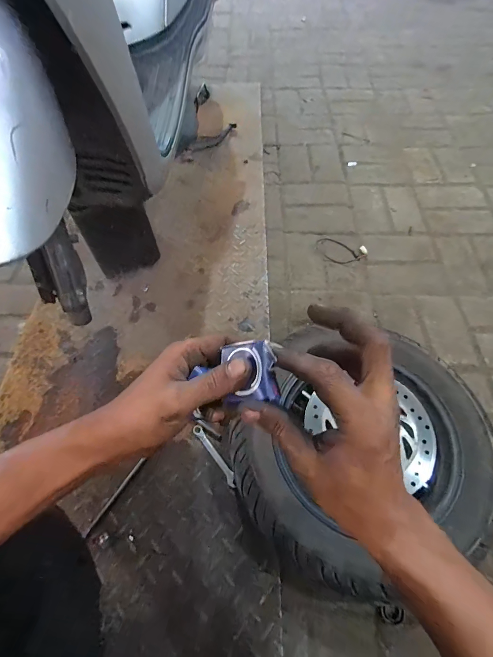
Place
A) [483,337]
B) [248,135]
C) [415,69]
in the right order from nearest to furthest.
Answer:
1. [483,337]
2. [248,135]
3. [415,69]

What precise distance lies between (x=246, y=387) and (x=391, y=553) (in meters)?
0.14

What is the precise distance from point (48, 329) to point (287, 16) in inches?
77.87

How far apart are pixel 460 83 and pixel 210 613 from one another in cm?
183.9

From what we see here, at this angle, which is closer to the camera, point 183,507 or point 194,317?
point 183,507

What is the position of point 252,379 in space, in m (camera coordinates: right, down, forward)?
(0.004, 0.036, 0.228)

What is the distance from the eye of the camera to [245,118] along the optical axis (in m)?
1.22

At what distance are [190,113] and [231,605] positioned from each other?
102.9cm

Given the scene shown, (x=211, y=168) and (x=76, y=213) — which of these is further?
(x=211, y=168)

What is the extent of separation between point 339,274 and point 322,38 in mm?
1433

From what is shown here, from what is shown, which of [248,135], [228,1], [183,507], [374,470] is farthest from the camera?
[228,1]

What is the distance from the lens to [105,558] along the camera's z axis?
0.54 metres

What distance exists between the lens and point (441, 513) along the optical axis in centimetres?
51.6

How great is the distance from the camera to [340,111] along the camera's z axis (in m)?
1.24

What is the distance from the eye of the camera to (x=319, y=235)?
3.015 feet

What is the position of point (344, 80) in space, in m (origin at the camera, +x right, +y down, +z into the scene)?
(0.411, -1.043, 1.341)

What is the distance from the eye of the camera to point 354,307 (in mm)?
792

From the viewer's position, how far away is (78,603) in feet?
1.03

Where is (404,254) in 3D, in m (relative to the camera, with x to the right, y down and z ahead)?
(0.420, -0.198, 0.849)

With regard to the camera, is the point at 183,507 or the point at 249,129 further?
the point at 249,129

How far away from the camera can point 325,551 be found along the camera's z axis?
463 mm

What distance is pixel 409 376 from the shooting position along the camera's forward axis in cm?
62.9

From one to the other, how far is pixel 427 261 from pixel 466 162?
1.595 feet
